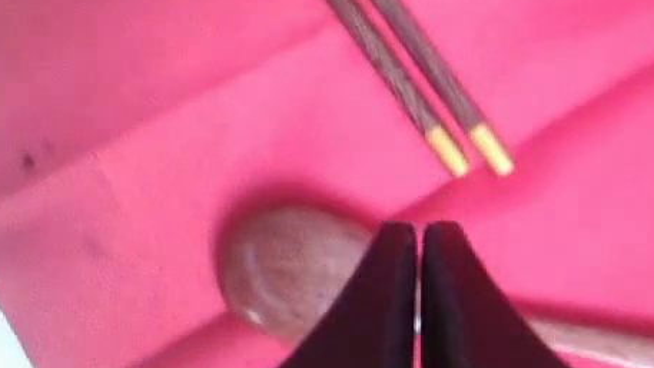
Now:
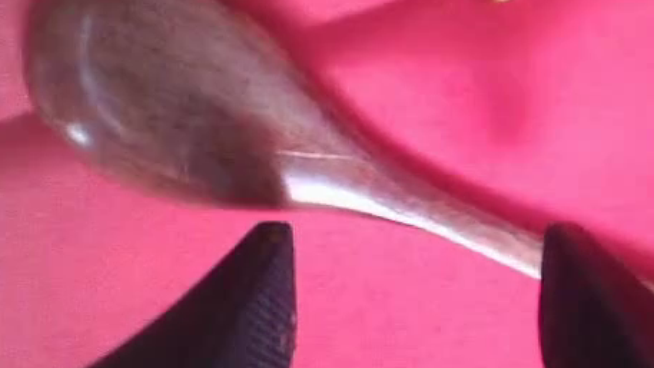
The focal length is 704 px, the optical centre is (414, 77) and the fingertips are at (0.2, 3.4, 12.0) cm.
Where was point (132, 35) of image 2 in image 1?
[281, 247]
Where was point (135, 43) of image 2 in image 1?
[284, 251]
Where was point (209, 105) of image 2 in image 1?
[336, 278]
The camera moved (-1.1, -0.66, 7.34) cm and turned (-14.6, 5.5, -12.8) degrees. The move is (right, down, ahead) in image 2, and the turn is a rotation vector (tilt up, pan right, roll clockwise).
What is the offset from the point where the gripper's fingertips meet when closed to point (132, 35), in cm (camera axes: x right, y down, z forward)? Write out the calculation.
Same point in image 1: (281, 247)
Lens distortion: small
With the camera's turn undone = (281, 247) rotated by (14.6, -5.5, 12.8) degrees = (199, 27)
Disparity in x = 199 - 132 = 67 px
Pixels from centre = 199 - 414 = -215 px
Depth = (focal length × move right - pixels from centre × move ahead) / disparity = (704 × (-1.1) - (-215) × 7.34) / 67 = (-774.4 - (-1578.1)) / 67 = 803.7 / 67 = 12.0 cm
Right of the camera = (x - centre x) × depth / focal length = (132 - 414) × 12.0 / 704 = -4.8 cm
Down from the camera = (y - centre y) × depth / focal length = (35 - 77) × 12.0 / 704 = -0.7 cm
Offset = (right, down, depth) - fingertips = (-4.8, -0.7, 12.0) - (0.2, 3.4, 12.0) = (-5.0, -4.1, 0.0) cm
Is that point where the fingertips would close? no
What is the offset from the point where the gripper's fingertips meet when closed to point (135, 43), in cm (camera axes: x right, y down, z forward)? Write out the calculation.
Same point in image 1: (284, 251)
Lens distortion: small
With the camera's turn undone = (284, 251) rotated by (14.6, -5.5, 12.8) degrees = (201, 31)
Disparity in x = 201 - 135 = 66 px
Pixels from centre = 201 - 414 = -213 px
Depth = (focal length × move right - pixels from centre × move ahead) / disparity = (704 × (-1.1) - (-213) × 7.34) / 66 = (-774.4 - (-1563.42)) / 66 = 789.02 / 66 = 12.0 cm
Right of the camera = (x - centre x) × depth / focal length = (135 - 414) × 12.0 / 704 = -4.8 cm
Down from the camera = (y - centre y) × depth / focal length = (43 - 77) × 12.0 / 704 = -0.6 cm
Offset = (right, down, depth) - fingertips = (-4.8, -0.6, 12.0) - (0.2, 3.4, 12.0) = (-5.0, -4.0, 0.0) cm
Is that point where the fingertips would close? no
